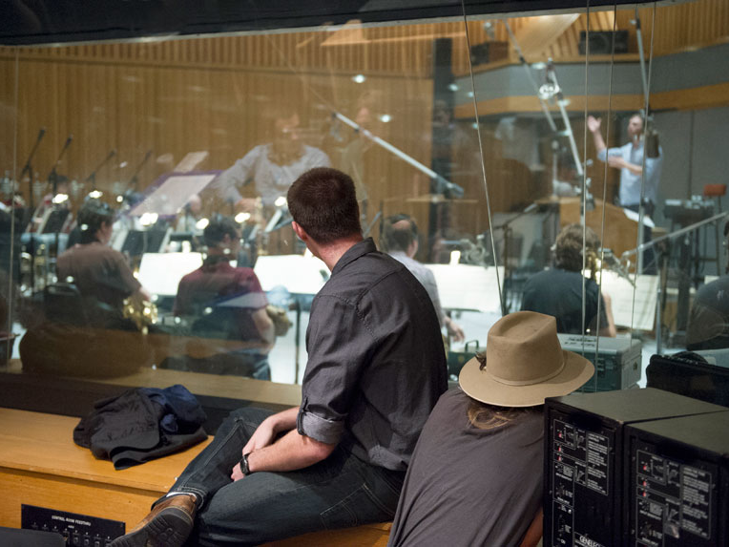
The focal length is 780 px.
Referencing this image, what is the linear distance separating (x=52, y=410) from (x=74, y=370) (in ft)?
1.54

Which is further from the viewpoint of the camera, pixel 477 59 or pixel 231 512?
pixel 477 59

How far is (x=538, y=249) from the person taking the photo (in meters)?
3.56

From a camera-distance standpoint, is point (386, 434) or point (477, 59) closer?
point (386, 434)

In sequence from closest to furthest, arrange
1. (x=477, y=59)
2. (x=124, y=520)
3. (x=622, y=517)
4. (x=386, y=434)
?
(x=622, y=517)
(x=386, y=434)
(x=124, y=520)
(x=477, y=59)

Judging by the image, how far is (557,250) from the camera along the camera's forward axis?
351 cm

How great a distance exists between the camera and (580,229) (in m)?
3.42

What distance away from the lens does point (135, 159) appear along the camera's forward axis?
4.11 meters

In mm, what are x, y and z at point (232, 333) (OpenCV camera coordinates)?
(-689, 314, 4056)

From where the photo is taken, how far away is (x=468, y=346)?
12.4ft

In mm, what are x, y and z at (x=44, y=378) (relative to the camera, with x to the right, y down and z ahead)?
(-1707, 560, 4158)

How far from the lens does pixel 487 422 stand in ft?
6.19

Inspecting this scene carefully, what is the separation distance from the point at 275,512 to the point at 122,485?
78 centimetres

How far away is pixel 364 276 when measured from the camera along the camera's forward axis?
2.21m

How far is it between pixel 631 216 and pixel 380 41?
57.0 inches

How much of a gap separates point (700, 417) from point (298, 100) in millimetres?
2781

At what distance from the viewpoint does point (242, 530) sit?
2.26 meters

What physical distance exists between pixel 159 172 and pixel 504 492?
289 cm

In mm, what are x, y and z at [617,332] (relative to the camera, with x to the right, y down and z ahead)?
(1040, 243, 3171)

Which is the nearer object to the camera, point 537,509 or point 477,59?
point 537,509

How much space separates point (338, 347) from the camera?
2140 mm

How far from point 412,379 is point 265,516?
1.92 ft

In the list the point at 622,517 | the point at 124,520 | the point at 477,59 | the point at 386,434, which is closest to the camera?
the point at 622,517
